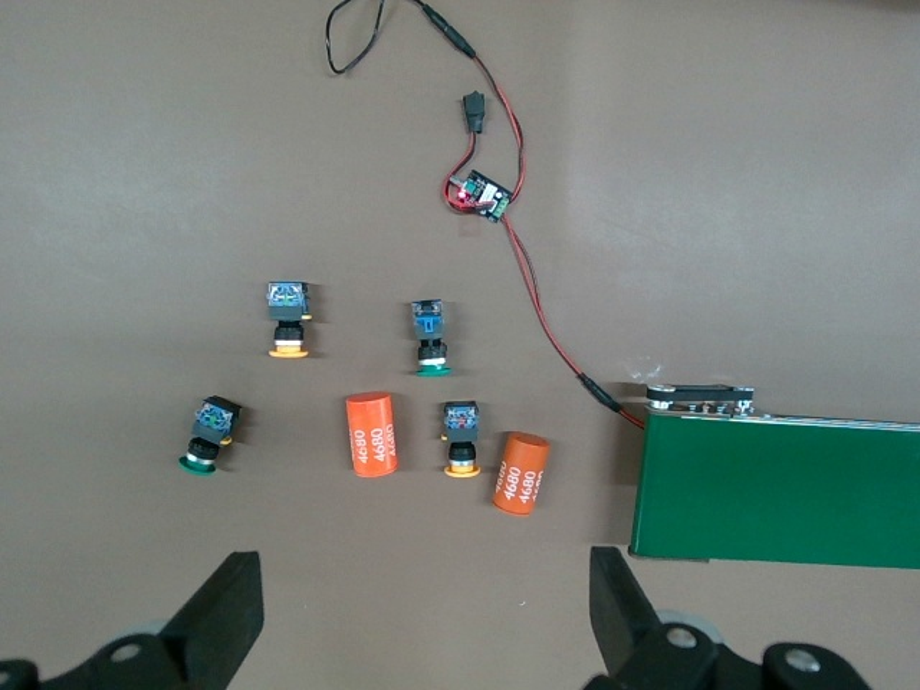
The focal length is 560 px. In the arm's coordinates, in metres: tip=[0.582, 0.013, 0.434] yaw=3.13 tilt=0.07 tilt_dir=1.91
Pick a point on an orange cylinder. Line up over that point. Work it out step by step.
Orange cylinder: pixel (525, 449)
Where the gripper would land: (444, 350)
Offset right in the picture ≈ 0.081 m
Offset up in the picture ≈ -0.103 m
Picture right, in the arm's axes = (cos(yaw), sin(yaw)) = (cos(3.13), sin(3.13)) = (-1.000, 0.012)
Picture up, in the arm's axes = (-sin(yaw), cos(yaw)) = (-0.012, -1.000)
Move = offset right · picture right + offset up · picture up = 0.081 · (-1.000, 0.012) + (-0.103) · (-0.012, -1.000) = (-0.080, 0.104) m
Target = tip + move = (0.582, 0.013) + (-0.080, 0.104) = (0.502, 0.117) m
Length of the move = √((-0.080)² + 0.104²) = 0.131 m
Lined up to begin with (within 0.02 m)? 0.131 ≥ 0.02, so no
